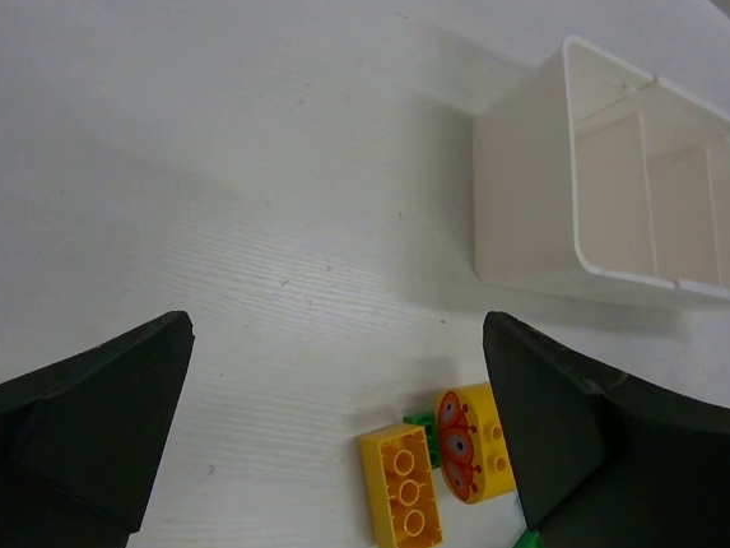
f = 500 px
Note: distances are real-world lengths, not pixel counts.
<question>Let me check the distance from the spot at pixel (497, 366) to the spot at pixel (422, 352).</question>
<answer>Roughly 17.7 cm in a straight line.</answer>
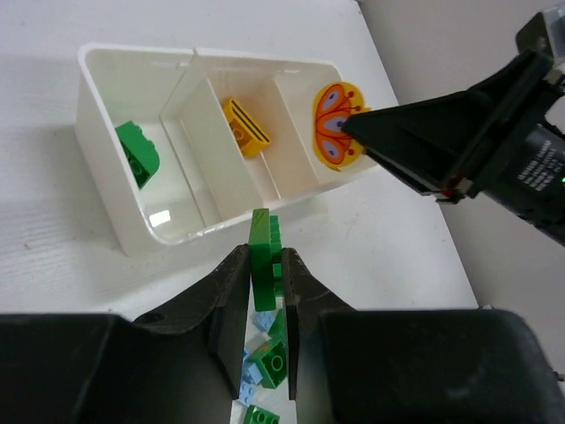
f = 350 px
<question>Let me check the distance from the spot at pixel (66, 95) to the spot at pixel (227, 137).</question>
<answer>Roughly 13.9 cm in a straight line.</answer>
